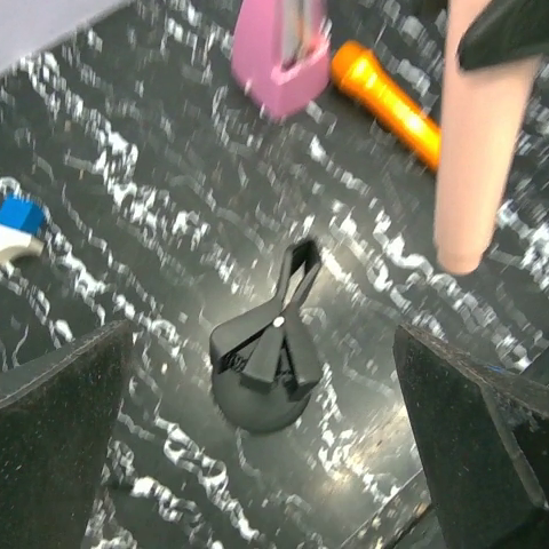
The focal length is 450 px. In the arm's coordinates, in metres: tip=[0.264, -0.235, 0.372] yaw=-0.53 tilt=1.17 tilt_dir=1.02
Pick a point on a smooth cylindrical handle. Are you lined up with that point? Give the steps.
Smooth cylindrical handle: pixel (484, 102)
Going straight down, the gripper lands at: (259, 351)
Gap right in the picture ~ 0.086 m
Gap up in the picture ~ 0.091 m
Picture right, in the arm's axes = (cos(yaw), sin(yaw)) = (cos(-0.53), sin(-0.53)) = (0.863, -0.506)
Picture up, in the arm's axes = (-sin(yaw), cos(yaw)) = (0.506, 0.863)
Move = gap right * picture right + gap up * picture up = 0.086 * (0.863, -0.506) + 0.091 * (0.506, 0.863) = (0.120, 0.035) m
New position = tip + move = (0.264, -0.235) + (0.120, 0.035) = (0.384, -0.200) m
Distance to move = sqrt(0.120**2 + 0.035**2) = 0.125 m
Lined up (within 0.02 m)? 0.125 >= 0.02, so no
